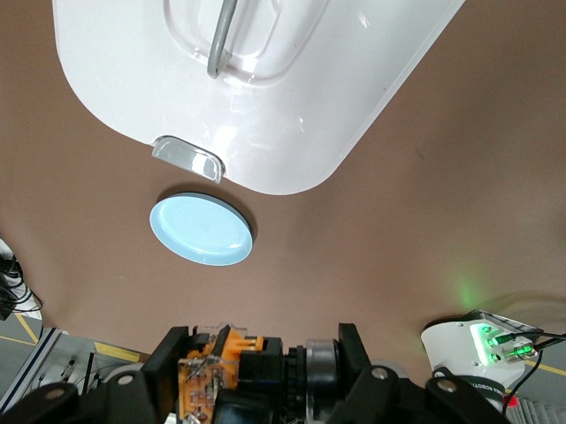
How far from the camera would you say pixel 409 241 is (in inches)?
22.46

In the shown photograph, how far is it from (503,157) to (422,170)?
9.8cm

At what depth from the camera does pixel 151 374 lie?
11.6 centimetres

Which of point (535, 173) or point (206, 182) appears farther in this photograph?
point (206, 182)

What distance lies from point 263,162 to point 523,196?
1.287 ft

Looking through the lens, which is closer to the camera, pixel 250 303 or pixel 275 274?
pixel 275 274

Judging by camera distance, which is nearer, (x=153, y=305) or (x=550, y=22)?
(x=550, y=22)

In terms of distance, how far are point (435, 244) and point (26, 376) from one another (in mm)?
1332

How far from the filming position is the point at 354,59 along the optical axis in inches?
8.90

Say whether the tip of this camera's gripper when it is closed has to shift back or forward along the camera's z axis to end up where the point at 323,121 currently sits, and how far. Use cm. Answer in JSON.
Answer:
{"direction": "forward", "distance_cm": 9.8}

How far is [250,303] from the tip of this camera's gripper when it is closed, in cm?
65.7

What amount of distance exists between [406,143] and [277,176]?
8.58 inches

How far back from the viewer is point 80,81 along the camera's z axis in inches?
10.49

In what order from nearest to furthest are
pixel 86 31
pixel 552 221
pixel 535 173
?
pixel 86 31
pixel 535 173
pixel 552 221

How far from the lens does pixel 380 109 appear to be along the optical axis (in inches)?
9.83

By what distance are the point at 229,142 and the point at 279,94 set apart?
6.3 centimetres

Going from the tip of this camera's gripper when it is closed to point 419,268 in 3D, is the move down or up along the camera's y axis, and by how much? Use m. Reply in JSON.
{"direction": "down", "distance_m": 0.039}

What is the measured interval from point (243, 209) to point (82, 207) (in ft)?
1.022

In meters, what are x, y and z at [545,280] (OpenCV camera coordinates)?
(0.456, 0.118, 0.594)

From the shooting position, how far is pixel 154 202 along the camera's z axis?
1.948 feet

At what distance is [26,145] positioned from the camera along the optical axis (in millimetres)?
536

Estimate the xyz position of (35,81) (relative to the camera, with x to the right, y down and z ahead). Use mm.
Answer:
(-332, -176, 451)

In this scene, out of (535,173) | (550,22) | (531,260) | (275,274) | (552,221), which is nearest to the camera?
(550,22)

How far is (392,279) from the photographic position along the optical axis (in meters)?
0.653

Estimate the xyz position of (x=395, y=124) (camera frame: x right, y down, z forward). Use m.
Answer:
(0.137, -0.110, 0.423)

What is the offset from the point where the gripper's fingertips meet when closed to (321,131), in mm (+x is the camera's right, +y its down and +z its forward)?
(39, -124, 104)

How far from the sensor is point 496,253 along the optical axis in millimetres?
562
